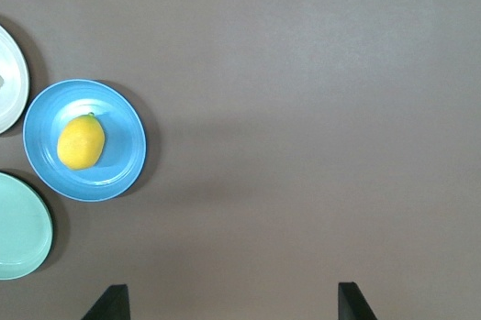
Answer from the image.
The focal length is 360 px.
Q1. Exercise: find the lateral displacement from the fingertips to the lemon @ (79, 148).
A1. 25.1 cm left

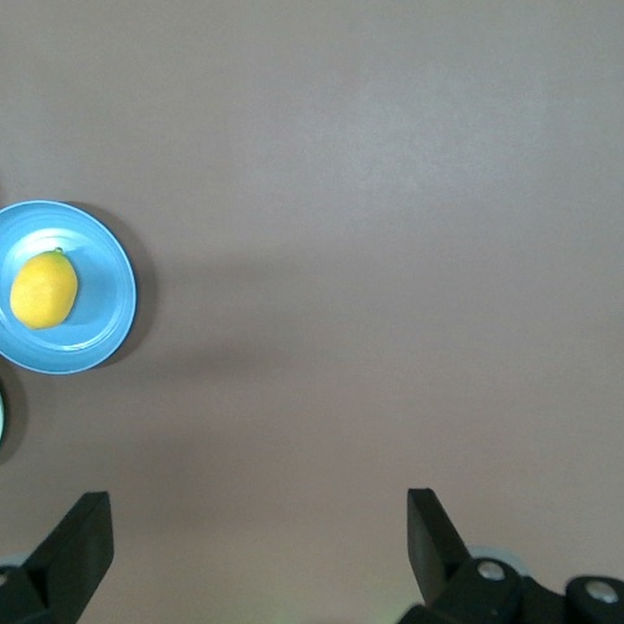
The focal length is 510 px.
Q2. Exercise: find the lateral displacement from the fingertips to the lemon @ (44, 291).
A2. 24.7 cm left

